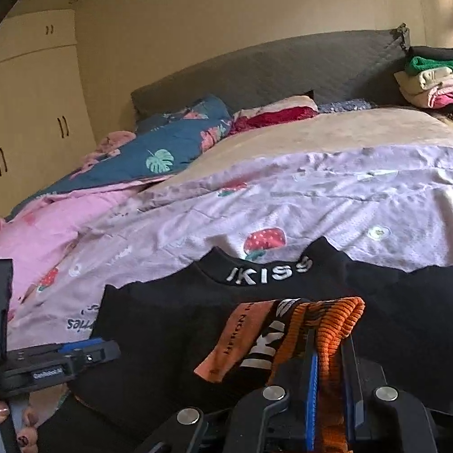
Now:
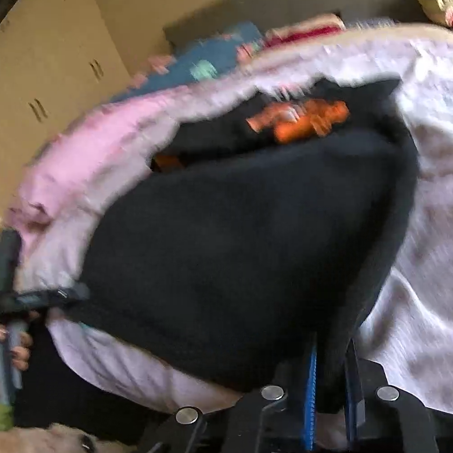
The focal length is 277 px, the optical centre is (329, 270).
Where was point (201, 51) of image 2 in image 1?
[163, 133]
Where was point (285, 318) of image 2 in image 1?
out of view
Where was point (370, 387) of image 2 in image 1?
on the gripper
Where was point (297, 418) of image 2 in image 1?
on the gripper
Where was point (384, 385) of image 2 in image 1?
on the gripper
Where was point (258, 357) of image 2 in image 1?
out of view
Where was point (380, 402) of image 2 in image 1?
on the gripper
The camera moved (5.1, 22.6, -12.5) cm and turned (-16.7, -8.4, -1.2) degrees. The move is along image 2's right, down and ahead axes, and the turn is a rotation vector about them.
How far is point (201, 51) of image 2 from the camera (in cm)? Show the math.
In image 1: (163, 133)
Lens distortion: too large to triangulate
Depth by eye ≈ 86.6 cm
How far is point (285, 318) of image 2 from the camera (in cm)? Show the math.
In image 1: out of view, so can't triangulate
Depth by eye ≈ 16.1 cm
